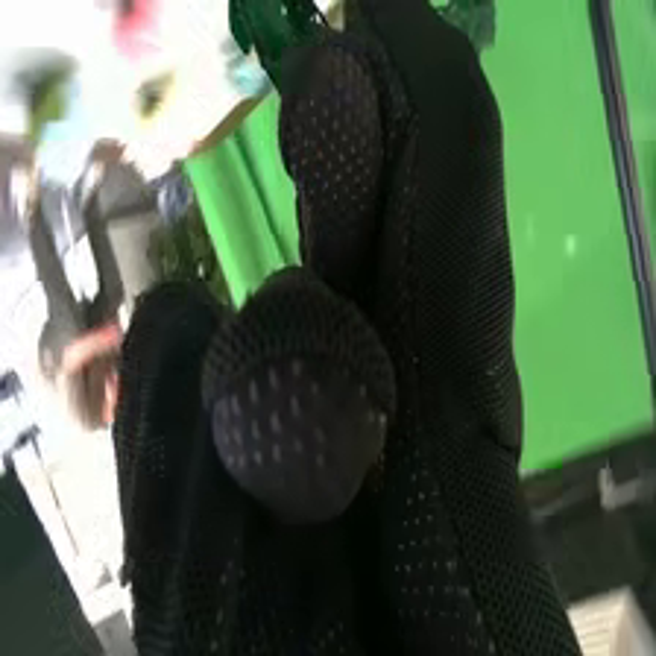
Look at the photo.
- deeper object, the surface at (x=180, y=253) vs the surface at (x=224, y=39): The surface at (x=180, y=253)
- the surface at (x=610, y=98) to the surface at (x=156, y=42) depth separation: 6.1 inches
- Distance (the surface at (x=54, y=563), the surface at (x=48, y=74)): 32.6 inches
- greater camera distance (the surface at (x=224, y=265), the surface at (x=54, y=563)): The surface at (x=224, y=265)
